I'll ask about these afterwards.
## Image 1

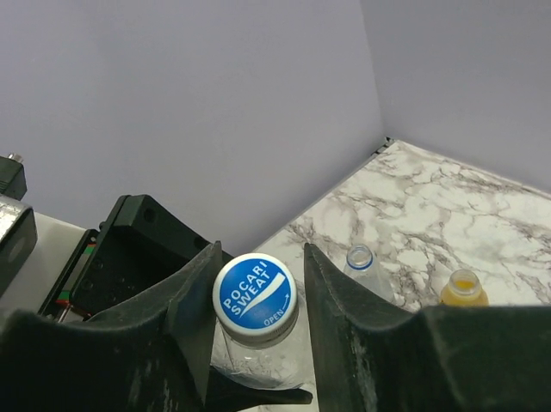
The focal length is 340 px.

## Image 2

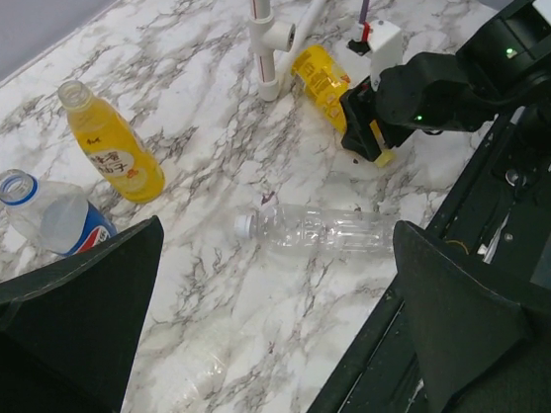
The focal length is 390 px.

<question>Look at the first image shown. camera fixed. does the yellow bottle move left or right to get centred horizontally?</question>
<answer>left</answer>
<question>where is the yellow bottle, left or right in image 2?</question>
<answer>left</answer>
